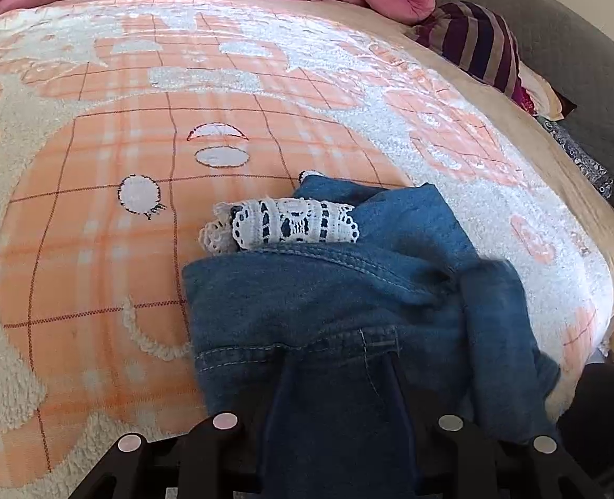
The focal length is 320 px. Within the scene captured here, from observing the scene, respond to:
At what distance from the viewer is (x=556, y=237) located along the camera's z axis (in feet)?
1.02

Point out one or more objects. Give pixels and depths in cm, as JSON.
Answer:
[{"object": "striped garment", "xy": [476, 40], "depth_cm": 79.1}]

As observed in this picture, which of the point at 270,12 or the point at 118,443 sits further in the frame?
the point at 270,12

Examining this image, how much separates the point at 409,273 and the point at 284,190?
3.92 inches

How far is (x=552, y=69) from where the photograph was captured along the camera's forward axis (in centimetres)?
93.9

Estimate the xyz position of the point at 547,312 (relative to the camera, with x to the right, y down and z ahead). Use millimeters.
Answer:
(210, 51, 222)

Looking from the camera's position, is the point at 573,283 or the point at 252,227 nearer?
the point at 252,227

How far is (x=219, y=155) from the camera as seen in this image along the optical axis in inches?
7.98

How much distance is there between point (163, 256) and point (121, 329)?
4.2 centimetres

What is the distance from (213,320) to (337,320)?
0.04 m

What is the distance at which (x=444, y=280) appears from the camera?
146 millimetres

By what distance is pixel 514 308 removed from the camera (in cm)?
12.2

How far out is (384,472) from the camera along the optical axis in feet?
0.28

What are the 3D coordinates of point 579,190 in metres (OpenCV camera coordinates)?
(0.651, -0.167, 0.570)

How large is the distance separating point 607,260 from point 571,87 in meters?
1.05

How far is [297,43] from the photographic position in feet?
1.27

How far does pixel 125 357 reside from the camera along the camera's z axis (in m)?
0.11
